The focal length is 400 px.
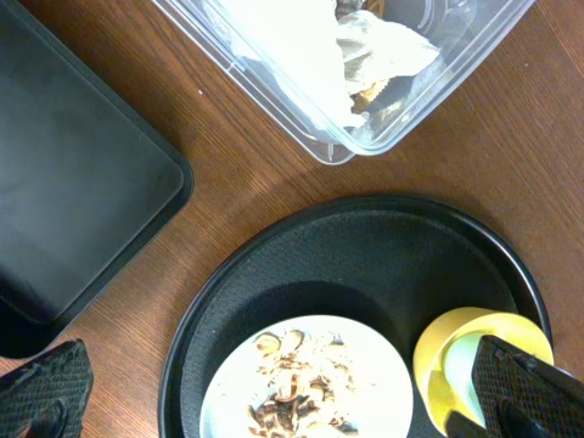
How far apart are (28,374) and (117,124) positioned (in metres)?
0.255

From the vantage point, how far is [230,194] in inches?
12.56

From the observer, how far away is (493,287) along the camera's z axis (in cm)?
37.3

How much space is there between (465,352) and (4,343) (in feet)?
1.206

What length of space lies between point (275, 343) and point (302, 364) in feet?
0.096

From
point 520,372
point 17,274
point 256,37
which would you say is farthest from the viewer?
point 17,274

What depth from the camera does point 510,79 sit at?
35.4 cm

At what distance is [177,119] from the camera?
303 millimetres

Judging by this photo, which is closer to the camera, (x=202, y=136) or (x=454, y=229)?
(x=202, y=136)

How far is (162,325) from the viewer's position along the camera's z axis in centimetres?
32.3

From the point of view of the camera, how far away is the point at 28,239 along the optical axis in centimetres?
29.2

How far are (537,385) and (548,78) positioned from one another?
1.244 feet

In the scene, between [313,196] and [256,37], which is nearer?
[256,37]

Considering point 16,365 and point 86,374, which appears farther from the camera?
point 16,365

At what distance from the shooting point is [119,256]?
306 millimetres

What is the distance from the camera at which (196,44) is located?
298 millimetres

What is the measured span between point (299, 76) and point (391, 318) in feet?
0.734

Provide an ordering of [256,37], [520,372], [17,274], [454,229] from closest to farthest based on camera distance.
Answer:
[520,372] → [256,37] → [17,274] → [454,229]

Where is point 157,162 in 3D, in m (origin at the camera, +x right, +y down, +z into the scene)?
(-0.103, -0.043, 0.302)

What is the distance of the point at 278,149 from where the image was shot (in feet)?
1.055

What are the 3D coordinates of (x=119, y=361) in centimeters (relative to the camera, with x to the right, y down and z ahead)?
(-14.1, 11.7, 32.0)

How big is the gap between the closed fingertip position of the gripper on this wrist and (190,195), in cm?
22.8

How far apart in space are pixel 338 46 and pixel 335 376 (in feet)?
0.863

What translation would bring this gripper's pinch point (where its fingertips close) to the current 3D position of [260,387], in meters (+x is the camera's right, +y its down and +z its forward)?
(-0.024, 0.107, 0.234)

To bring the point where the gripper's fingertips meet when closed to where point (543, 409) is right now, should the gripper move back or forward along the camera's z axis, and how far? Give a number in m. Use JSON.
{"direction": "back", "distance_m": 0.024}

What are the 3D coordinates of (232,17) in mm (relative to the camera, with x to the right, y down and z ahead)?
(-40, -137, 268)

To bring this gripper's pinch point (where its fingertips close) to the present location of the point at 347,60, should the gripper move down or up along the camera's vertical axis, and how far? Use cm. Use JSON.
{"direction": "up", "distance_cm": 14.5}
